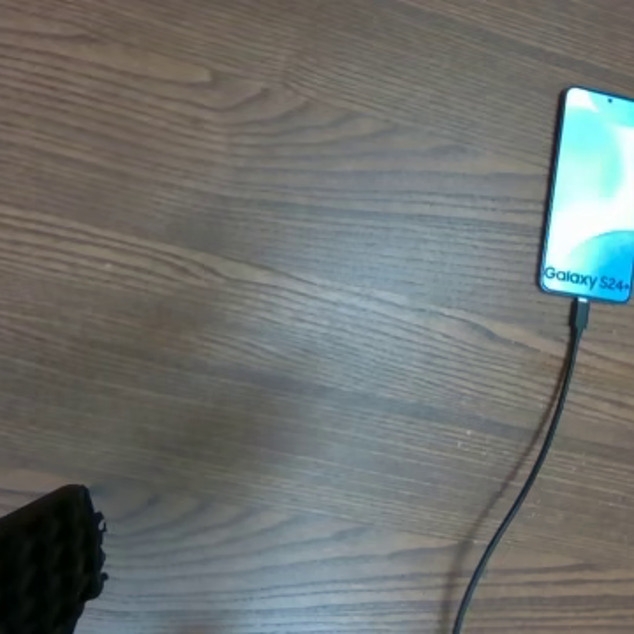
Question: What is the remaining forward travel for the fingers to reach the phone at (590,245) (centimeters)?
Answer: Estimated 33.8 cm.

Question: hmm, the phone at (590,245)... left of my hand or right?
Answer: For the phone at (590,245), it's right.

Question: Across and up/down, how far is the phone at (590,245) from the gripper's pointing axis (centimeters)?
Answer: It's 16.2 cm right and 6.8 cm down in the gripper's frame.

